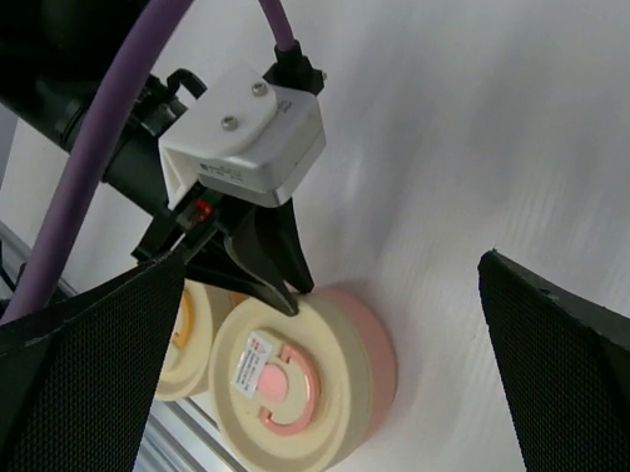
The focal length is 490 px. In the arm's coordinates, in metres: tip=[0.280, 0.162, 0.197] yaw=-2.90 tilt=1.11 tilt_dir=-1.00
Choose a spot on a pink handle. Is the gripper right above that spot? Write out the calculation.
Pink handle: at (288, 354)
Spot straight below the gripper: (497, 259)
Error right in the image ≈ -0.115 m
Error up in the image ≈ -0.059 m
Image right, in the arm's axes = (cos(yaw), sin(yaw)) = (cos(-2.90), sin(-2.90)) = (-0.971, -0.239)
Image up, in the arm's axes = (-sin(yaw), cos(yaw)) = (0.239, -0.971)
Move = error right × image right + error up × image up = -0.115 × (-0.971, -0.239) + (-0.059) × (0.239, -0.971) = (0.098, 0.085) m
New position = tip + move = (0.280, 0.162) + (0.098, 0.085) = (0.378, 0.247) m
Distance to move = √(0.098² + 0.085²) = 0.130 m
Lined up (within 0.02 m)? 0.130 ≥ 0.02, so no
